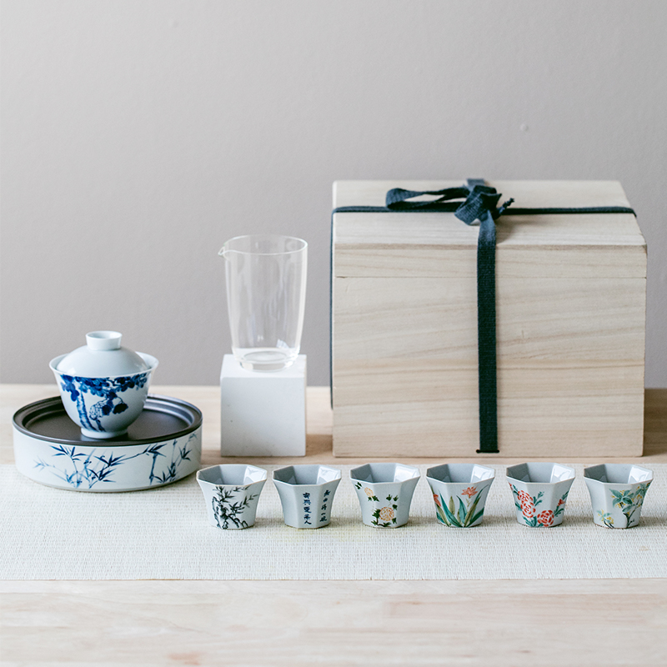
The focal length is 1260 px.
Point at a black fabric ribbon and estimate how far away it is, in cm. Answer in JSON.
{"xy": [487, 241], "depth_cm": 117.0}
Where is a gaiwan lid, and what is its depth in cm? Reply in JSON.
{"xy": [102, 358], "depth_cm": 111.6}
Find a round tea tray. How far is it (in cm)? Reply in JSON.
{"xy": [108, 458], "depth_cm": 110.2}
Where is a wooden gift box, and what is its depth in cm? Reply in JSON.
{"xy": [534, 324], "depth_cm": 118.1}
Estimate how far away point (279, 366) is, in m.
1.208
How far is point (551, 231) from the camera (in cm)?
120.3
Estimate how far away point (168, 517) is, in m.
1.065
